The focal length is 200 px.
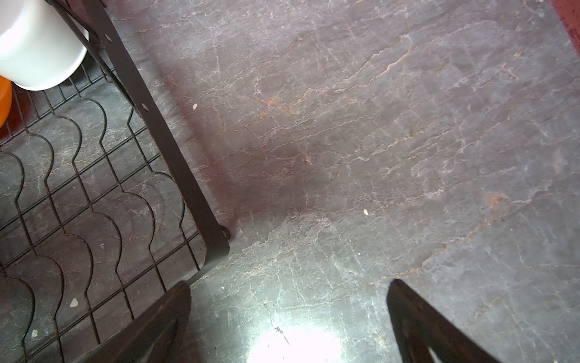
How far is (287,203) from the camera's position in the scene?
0.222 m

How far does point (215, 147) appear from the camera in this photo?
0.792ft

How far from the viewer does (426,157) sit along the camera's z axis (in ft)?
0.724

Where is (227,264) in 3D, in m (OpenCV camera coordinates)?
(-0.062, 0.087, 0.215)

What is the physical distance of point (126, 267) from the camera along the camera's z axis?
222mm

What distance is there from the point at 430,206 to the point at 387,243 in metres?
0.058

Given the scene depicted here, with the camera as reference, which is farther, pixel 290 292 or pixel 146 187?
pixel 146 187

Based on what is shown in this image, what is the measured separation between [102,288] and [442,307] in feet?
1.135

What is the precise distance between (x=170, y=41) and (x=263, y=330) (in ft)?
1.147

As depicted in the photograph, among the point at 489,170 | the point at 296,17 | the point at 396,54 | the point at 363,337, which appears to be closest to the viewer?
the point at 363,337

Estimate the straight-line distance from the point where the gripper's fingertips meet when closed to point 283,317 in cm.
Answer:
13.4

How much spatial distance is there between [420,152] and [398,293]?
0.606 ft

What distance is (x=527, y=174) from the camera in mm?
209

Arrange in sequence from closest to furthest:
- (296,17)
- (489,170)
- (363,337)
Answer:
1. (363,337)
2. (489,170)
3. (296,17)

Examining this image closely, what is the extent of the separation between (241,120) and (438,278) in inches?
10.18

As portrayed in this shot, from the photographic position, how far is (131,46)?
0.281 meters

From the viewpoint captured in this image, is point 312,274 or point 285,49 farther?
point 285,49

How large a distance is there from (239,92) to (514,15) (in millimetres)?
342

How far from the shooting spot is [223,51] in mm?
267

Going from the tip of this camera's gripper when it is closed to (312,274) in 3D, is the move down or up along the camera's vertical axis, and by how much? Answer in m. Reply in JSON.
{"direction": "down", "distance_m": 0.043}

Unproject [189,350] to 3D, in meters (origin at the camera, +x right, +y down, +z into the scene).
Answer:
(-0.097, 0.161, 0.202)

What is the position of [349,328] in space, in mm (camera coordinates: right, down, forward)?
(60, 137, 195)

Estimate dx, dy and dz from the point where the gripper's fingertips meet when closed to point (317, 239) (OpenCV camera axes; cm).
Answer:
(3.3, 1.1, 11.8)

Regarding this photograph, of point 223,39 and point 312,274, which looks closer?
point 312,274

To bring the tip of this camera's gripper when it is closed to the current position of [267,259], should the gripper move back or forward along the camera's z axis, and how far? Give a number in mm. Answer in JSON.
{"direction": "forward", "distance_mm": 118}

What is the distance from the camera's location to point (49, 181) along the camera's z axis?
0.249 meters

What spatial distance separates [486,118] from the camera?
0.223m
